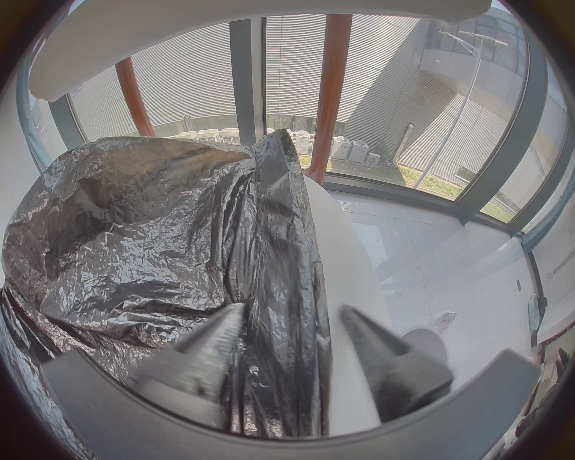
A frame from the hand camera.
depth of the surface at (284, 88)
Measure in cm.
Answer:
It's roughly 48.9 cm from the lens.
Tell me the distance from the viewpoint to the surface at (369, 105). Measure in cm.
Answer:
Looks like 49.9 cm.
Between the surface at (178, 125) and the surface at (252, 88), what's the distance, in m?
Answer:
It's about 0.458 m.
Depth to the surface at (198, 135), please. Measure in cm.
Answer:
The depth is 62.9 cm.
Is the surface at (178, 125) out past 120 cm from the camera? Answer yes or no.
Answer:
No
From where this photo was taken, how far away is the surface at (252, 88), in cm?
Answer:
It's about 38.8 cm away.
